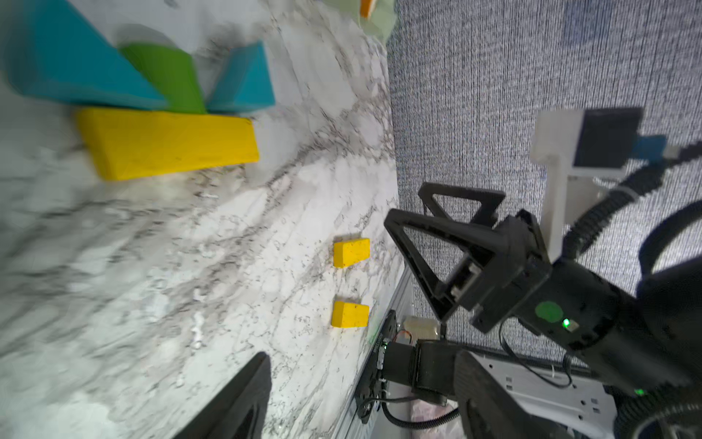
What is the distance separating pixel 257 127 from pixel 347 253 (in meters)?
0.182

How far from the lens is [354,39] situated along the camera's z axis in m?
0.355

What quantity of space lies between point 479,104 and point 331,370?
533 mm

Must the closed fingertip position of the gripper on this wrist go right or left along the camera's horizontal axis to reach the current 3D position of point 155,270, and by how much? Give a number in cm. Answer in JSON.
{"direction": "left", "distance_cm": 11.2}

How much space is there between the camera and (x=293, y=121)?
23.8cm

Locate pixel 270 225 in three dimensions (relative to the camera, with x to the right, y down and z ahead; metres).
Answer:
(-0.077, 0.001, 0.215)

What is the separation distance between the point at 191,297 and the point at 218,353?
46mm

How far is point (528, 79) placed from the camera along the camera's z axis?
1.532ft

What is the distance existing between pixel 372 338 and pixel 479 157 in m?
0.420

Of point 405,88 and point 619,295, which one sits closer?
point 619,295

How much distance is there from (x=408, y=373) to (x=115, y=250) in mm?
418

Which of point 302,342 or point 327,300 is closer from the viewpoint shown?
point 302,342

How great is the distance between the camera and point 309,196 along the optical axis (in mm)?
267

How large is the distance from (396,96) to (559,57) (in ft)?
0.984

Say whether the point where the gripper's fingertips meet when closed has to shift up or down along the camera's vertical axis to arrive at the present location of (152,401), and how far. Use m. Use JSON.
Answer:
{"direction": "down", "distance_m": 0.042}

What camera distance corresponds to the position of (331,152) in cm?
30.7

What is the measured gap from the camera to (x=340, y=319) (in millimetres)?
310

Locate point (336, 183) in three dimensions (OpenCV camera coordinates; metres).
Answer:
(-0.028, -0.049, 0.321)

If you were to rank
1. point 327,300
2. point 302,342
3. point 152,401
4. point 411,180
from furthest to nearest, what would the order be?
point 411,180 > point 327,300 > point 302,342 > point 152,401

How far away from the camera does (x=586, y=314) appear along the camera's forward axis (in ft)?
0.486

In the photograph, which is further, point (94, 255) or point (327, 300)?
point (327, 300)

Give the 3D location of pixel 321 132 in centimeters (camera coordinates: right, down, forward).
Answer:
(-4.2, -10.0, 28.6)

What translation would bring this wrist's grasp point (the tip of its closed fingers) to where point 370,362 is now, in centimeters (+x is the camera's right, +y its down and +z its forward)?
(2.0, 17.1, 32.4)

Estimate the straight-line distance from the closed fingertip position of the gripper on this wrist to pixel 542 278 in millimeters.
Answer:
107

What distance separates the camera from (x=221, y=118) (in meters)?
0.153

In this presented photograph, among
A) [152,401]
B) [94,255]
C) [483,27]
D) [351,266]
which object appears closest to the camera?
[94,255]

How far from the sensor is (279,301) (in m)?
0.227
